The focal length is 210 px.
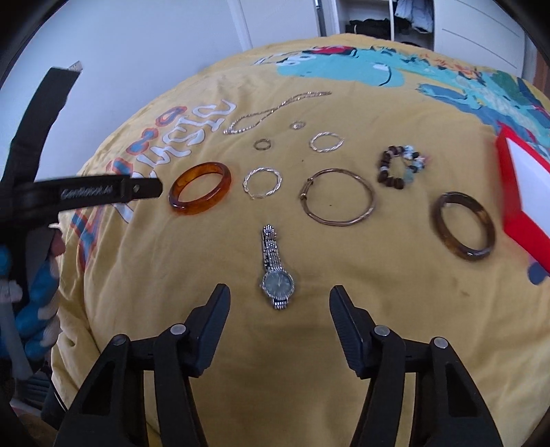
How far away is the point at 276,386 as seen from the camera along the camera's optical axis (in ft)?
0.372

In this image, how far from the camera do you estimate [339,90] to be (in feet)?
0.985

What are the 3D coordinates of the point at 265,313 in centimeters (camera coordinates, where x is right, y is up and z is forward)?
(-1.0, -5.6, 14.3)

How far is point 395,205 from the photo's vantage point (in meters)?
0.172

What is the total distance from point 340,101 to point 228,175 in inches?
8.55

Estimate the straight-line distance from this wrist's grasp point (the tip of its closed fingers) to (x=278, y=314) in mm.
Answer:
23

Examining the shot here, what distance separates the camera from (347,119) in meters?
0.249

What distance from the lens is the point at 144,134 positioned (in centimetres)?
36.8

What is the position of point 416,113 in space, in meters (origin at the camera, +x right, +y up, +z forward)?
(0.211, 0.188, 0.238)

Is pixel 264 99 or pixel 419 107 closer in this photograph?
pixel 419 107

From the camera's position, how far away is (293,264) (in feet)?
0.527

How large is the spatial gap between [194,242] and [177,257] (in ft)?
0.069

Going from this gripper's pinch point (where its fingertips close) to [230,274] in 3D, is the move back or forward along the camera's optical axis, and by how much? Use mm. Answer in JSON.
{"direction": "forward", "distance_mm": 32}

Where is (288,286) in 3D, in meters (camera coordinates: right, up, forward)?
(0.007, -0.038, 0.150)

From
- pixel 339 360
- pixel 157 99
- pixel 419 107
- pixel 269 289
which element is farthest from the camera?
pixel 157 99

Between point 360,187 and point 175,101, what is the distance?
1.826ft

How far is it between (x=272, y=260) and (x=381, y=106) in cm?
28.7

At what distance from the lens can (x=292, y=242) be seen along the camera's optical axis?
0.171 m

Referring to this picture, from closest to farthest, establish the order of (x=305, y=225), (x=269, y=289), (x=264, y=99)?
(x=269, y=289) < (x=305, y=225) < (x=264, y=99)

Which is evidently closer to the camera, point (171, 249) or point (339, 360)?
point (339, 360)

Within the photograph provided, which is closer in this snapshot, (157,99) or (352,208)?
(352,208)

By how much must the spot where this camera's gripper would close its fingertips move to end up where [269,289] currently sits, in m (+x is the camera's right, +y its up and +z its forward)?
(-0.009, -0.003, 0.021)

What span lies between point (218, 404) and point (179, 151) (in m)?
0.314

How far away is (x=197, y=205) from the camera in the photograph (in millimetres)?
199

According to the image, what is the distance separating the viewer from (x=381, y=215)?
0.169 meters

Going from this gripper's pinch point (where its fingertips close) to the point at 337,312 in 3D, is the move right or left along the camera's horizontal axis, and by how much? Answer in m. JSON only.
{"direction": "right", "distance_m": 0.025}

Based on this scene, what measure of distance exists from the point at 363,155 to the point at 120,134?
26.38 inches
